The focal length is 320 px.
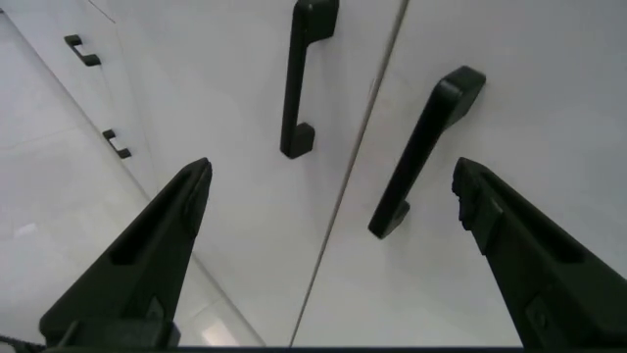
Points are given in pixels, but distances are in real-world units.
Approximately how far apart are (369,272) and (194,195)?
165 millimetres

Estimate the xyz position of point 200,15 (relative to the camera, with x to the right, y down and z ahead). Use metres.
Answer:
(-0.086, -0.127, 0.247)

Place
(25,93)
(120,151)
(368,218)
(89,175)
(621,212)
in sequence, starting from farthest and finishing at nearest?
1. (25,93)
2. (89,175)
3. (120,151)
4. (368,218)
5. (621,212)

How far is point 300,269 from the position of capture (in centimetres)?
31.6

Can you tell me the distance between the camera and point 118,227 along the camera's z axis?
0.801 meters

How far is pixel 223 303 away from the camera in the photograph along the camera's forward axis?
70.1 cm

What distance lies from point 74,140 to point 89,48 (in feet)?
1.759

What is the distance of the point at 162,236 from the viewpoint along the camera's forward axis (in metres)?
0.083

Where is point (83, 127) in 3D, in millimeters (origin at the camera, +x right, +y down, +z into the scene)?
(-727, -163, 1018)

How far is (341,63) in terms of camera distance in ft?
0.553

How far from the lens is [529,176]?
0.125 metres

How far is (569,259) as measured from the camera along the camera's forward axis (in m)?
0.077

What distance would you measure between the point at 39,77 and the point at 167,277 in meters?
1.491

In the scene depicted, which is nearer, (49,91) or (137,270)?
(137,270)

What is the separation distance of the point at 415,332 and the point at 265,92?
7.84 inches

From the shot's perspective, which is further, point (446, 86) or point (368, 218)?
point (368, 218)

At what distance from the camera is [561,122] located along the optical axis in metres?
0.109

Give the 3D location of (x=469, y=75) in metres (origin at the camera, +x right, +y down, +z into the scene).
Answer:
(0.059, -0.039, 0.118)

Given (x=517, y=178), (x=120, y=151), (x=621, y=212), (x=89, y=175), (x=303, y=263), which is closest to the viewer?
(x=621, y=212)

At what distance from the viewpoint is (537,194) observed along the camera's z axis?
125mm

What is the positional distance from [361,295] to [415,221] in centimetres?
10.4

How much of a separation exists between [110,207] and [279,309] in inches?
25.59

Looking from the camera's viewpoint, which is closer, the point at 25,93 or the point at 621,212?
the point at 621,212
